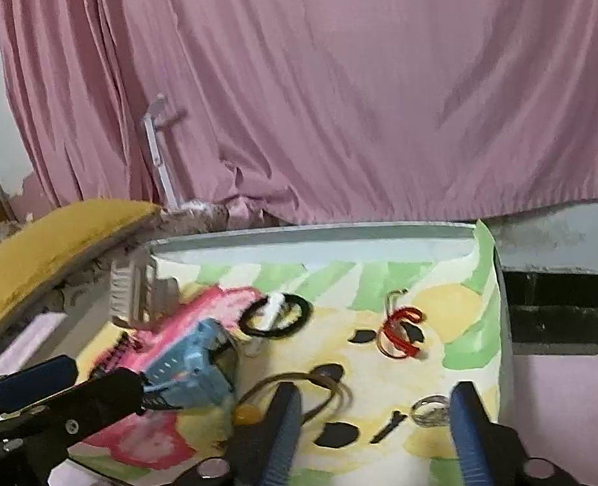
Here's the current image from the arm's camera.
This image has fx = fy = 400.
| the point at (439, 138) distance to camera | 103.2 centimetres. |
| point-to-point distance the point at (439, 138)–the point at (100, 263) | 91.2 centimetres. |
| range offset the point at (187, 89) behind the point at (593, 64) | 54.0 centimetres. |
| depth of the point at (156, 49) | 122.9 centimetres. |
